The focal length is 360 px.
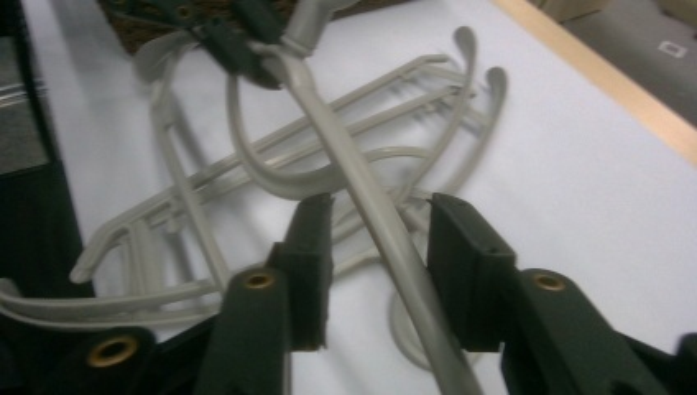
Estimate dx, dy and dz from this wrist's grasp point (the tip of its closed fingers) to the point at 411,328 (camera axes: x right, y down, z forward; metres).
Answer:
(0.032, 0.077, 0.115)

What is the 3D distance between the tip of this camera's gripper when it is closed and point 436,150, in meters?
0.20

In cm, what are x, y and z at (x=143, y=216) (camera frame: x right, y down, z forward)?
(-12.6, 1.2, 22.0)

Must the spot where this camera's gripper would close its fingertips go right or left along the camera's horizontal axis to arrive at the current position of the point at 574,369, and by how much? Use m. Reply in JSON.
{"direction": "right", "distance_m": 0.021}

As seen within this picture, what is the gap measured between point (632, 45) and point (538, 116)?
5.832 feet

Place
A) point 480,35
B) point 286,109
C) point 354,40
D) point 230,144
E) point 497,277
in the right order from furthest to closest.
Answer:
point 480,35
point 354,40
point 286,109
point 230,144
point 497,277

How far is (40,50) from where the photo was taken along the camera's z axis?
314mm

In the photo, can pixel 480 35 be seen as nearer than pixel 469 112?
No

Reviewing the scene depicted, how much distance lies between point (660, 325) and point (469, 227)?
0.27 meters

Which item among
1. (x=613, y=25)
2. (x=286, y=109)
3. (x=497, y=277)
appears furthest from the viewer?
(x=613, y=25)

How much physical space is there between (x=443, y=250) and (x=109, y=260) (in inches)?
8.95

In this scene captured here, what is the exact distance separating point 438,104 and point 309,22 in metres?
0.22

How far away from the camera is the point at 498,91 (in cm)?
34.2

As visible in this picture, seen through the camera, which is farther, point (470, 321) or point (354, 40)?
point (354, 40)

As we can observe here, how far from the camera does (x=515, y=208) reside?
0.29 metres

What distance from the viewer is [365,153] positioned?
0.979ft

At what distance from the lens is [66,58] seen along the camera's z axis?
31.3cm

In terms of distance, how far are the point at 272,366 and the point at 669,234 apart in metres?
0.37

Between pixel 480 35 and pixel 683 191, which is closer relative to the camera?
pixel 683 191

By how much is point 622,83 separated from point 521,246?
0.30m

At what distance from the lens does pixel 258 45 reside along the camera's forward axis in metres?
0.16

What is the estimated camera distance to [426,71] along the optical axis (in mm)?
366

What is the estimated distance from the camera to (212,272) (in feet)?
0.75

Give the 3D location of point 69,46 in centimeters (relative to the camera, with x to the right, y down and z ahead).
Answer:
(-25.2, -13.6, 32.1)

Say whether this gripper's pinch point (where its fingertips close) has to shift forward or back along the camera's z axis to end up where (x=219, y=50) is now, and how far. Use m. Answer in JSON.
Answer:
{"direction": "forward", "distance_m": 0.039}

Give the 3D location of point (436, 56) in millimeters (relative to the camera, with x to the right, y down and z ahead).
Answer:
(92, -147, 372)

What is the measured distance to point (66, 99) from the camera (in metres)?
0.29
